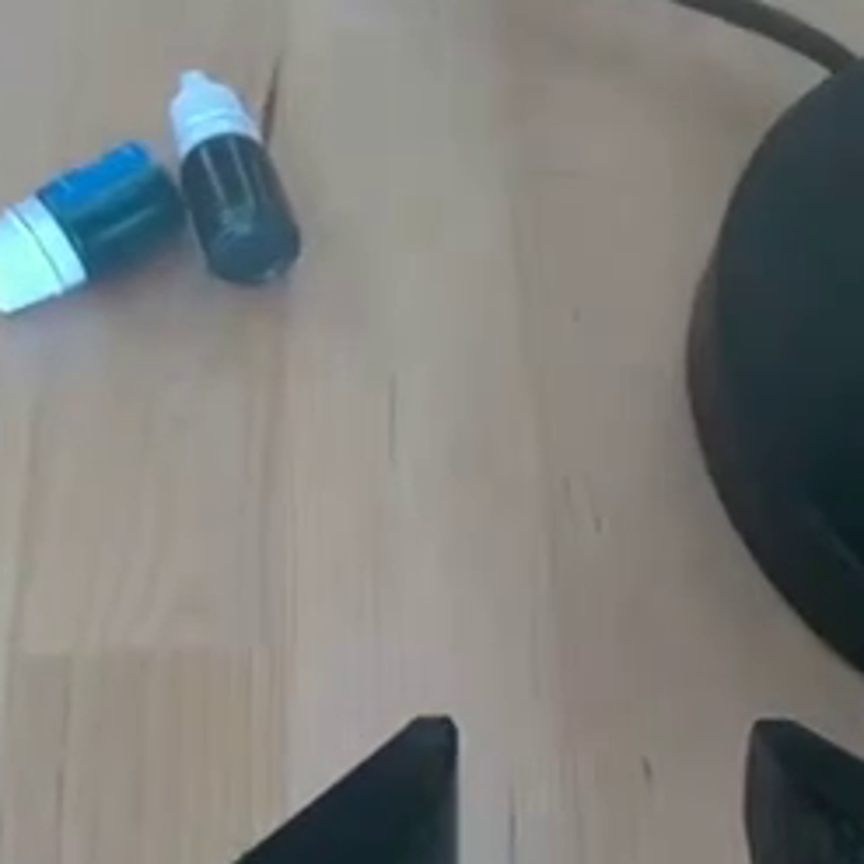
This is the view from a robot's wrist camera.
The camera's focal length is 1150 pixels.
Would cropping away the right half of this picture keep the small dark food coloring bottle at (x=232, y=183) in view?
Yes
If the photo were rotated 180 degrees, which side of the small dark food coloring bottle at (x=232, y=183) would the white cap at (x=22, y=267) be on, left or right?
Right
